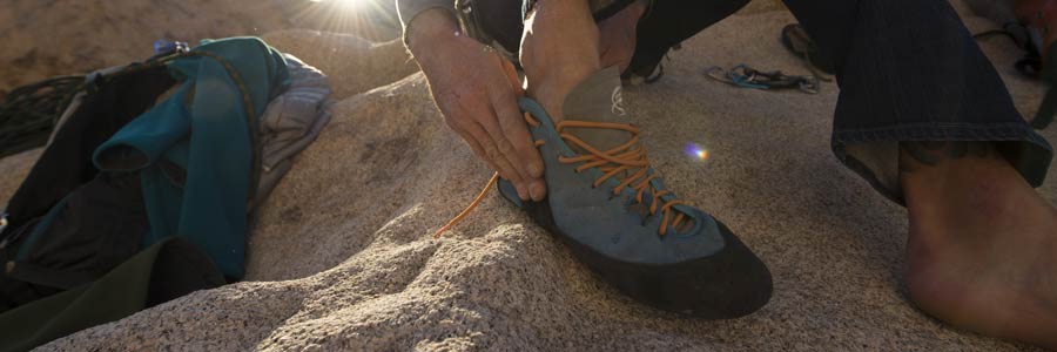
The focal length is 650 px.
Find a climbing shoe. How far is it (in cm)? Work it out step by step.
Pixel: (634, 214)
Edge pixels: (522, 99), (735, 317)
Apparent size = √((735 - 522)² + (317 - 99)²) = 305 px
Physical size ≈ 23.0 cm
Depth = focal length · physical size / apparent size = 650 · 23.0 / 305 = 49.0 cm
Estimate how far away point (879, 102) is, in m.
0.500
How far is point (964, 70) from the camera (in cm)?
48.4
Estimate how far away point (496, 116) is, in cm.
54.0
